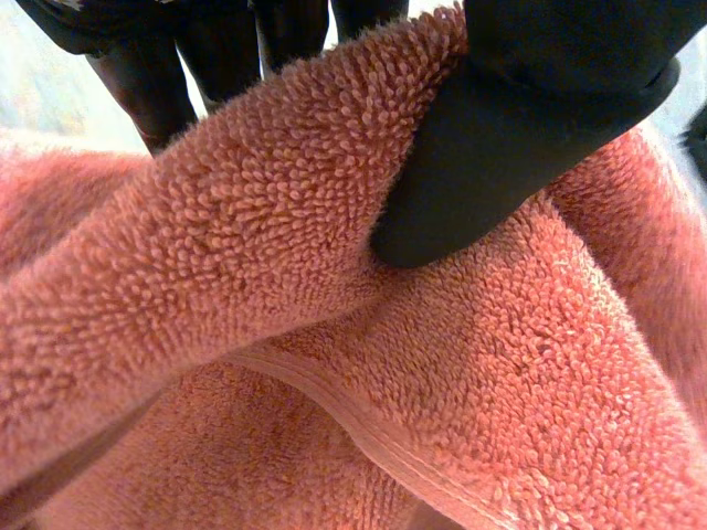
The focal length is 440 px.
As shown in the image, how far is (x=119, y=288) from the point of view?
79 mm

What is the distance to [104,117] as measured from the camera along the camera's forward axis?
0.608m

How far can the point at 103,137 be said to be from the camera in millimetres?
609

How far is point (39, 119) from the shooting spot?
1.896ft

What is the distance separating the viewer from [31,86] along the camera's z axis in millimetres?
571

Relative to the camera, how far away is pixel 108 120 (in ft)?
2.001

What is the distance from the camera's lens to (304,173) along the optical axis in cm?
8.1

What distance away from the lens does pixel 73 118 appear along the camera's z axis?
23.35 inches
